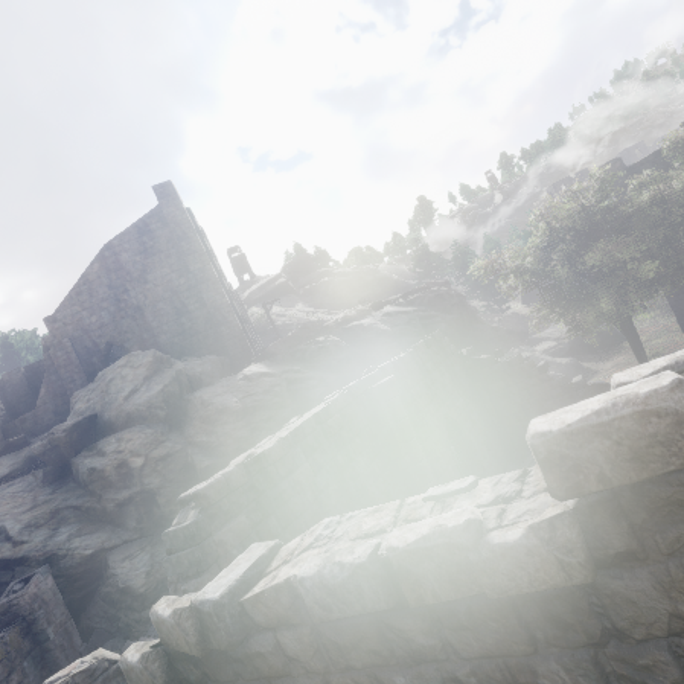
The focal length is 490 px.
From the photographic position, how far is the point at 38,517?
70.1 ft

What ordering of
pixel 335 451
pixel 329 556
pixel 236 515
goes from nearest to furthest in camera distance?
pixel 329 556, pixel 236 515, pixel 335 451

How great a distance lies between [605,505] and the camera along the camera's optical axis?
255cm

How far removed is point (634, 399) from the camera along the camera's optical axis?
2.29 meters

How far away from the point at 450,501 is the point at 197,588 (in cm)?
620

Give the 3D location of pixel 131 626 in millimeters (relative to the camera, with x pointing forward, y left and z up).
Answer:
(19045, 7795, -10584)

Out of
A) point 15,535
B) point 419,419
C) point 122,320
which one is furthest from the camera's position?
point 122,320

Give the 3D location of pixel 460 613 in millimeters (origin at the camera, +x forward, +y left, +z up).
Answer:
(3106, -748, -1691)

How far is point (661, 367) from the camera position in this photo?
8.85 feet

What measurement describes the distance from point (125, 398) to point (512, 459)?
61.6 ft

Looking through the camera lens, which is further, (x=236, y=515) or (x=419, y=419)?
(x=419, y=419)

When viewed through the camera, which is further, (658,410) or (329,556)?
(329,556)

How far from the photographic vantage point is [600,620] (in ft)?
8.89

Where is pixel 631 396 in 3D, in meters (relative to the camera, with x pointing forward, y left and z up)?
(2.31, -1.40, -0.26)

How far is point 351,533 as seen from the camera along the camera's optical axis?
148 inches

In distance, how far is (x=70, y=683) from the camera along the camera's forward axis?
6146mm

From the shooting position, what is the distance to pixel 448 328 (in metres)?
32.6

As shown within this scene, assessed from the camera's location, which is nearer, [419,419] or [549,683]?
[549,683]

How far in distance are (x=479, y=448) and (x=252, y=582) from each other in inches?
662

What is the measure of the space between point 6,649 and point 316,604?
57.1ft

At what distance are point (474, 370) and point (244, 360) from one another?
1489 cm

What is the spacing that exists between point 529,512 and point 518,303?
68.9 metres

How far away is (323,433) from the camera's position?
1208 cm
